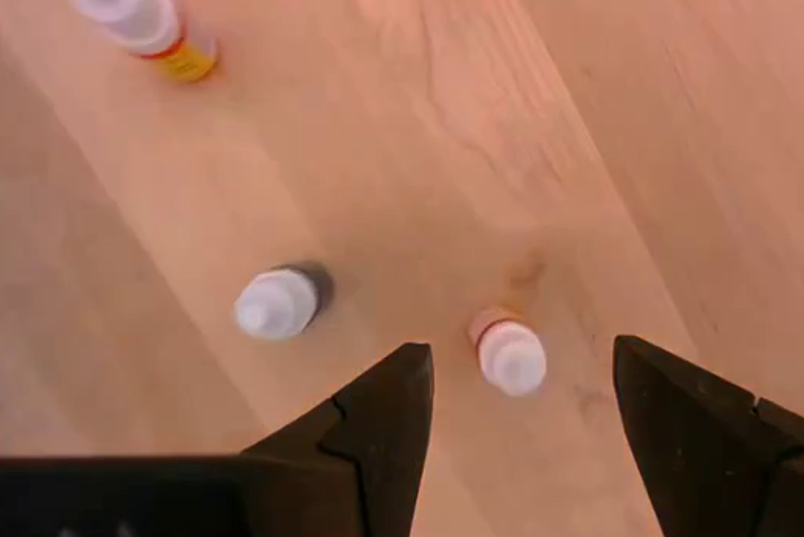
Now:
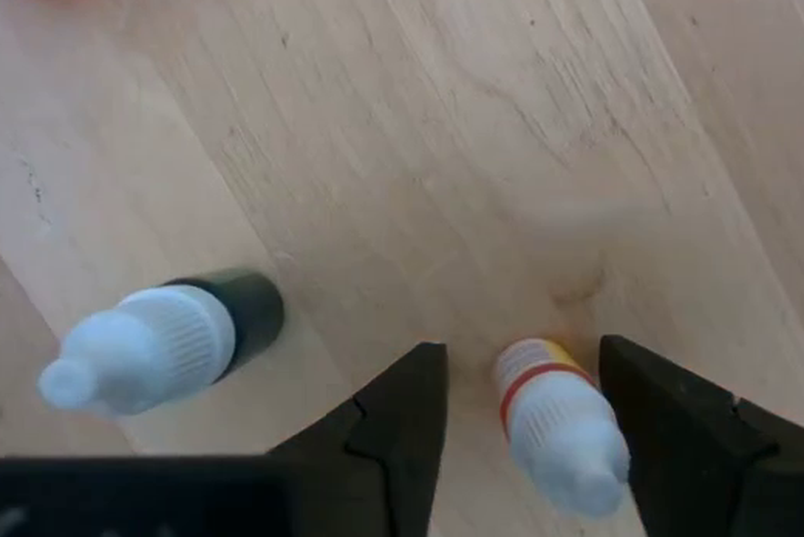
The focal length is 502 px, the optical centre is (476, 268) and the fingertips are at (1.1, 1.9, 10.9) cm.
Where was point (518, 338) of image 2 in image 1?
[486, 305]
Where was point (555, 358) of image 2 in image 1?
[508, 315]
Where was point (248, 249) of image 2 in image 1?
[309, 246]
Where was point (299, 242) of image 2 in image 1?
[343, 241]
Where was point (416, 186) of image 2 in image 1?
[420, 205]
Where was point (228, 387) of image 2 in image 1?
[297, 342]
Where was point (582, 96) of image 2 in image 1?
[528, 150]
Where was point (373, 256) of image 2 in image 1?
[392, 250]
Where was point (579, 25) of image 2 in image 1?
[527, 105]
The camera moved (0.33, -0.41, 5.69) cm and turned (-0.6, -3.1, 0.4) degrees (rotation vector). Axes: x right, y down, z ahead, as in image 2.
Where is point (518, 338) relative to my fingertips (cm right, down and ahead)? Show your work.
Same point in image 1: (486, 305)
Lens distortion: small
With the camera's turn undone = (486, 305) rotated by (0.6, 3.1, -0.4) degrees = (513, 300)
Shift in y = 300 - 338 = -38 px
Pixels from centre = 300 - 268 = 32 px
Depth = (focal length * move down - pixels from centre * move ahead) / shift = (502 * (-0.41) - 32 * 5.69) / (-38) = (-205.82 - 182.08) / (-38) = -387.9 / (-38) = 10.2 cm
Right of the camera = (x - centre x) * depth / focal length = (518 - 476) * 10.2 / 502 = 0.9 cm
Down from the camera = (y - centre y) * depth / focal length = (338 - 268) * 10.2 / 502 = 1.4 cm
Offset = (right, down, depth) - fingertips = (0.9, 1.4, 10.2) - (1.1, 1.9, 10.9) = (-0.2, -0.5, -0.7) cm
Between the fingers? yes
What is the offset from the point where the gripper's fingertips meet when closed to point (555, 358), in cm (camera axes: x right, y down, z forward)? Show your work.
Same point in image 1: (508, 315)
Lens distortion: small
With the camera's turn undone = (508, 315) rotated by (0.6, 3.1, -0.4) degrees = (536, 310)
Shift in y = 310 - 358 = -48 px
Pixels from centre = 310 - 268 = 42 px
Depth = (focal length * move down - pixels from centre * move ahead) / shift = (502 * (-0.41) - 42 * 5.69) / (-48) = (-205.82 - 238.98) / (-48) = -444.8 / (-48) = 9.3 cm
Right of the camera = (x - centre x) * depth / focal length = (555 - 476) * 9.3 / 502 = 1.5 cm
Down from the camera = (y - centre y) * depth / focal length = (358 - 268) * 9.3 / 502 = 1.7 cm
Offset = (right, down, depth) - fingertips = (1.5, 1.7, 9.3) - (1.1, 1.9, 10.9) = (0.4, -0.2, -1.6) cm
Between the fingers? yes
